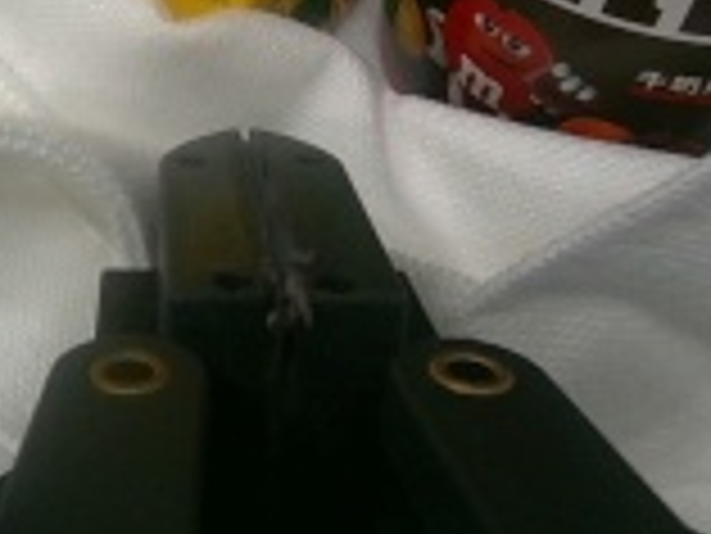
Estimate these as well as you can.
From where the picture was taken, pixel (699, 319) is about 9.4 centimeters away.
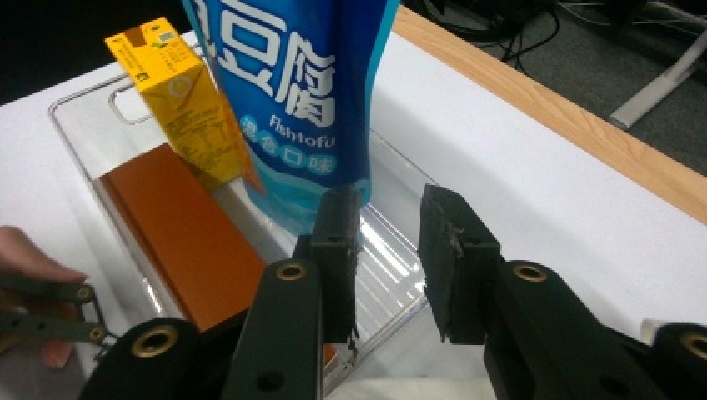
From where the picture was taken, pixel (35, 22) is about 81.5 centimeters away.
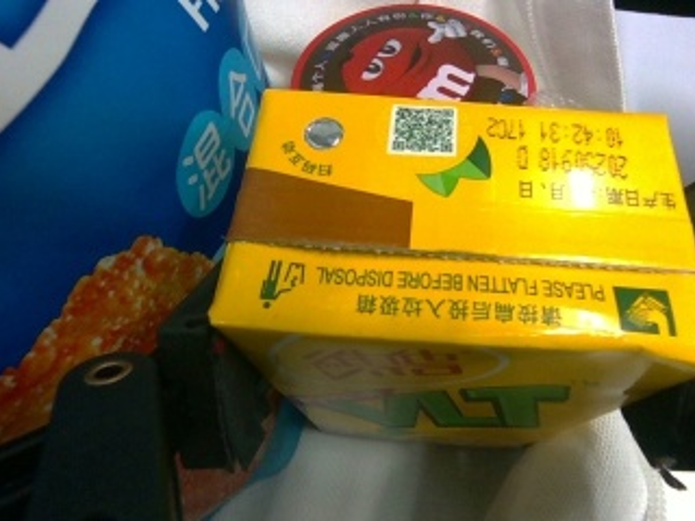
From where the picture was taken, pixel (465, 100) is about 11.4 centimeters away.
